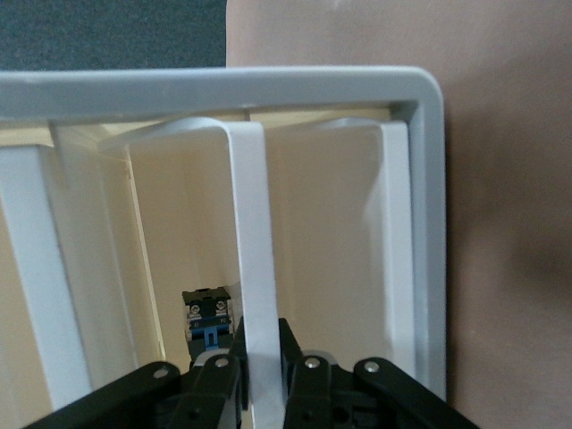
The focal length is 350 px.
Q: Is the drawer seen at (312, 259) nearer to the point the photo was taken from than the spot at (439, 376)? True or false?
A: false
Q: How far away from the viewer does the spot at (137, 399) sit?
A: 10 centimetres
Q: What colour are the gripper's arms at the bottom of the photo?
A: The gripper's arms are black.
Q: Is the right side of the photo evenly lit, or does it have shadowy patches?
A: The right side has shadowy patches.
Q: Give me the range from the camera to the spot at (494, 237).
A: 14 centimetres
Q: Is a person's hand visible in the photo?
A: No, there is no person's hand in view.
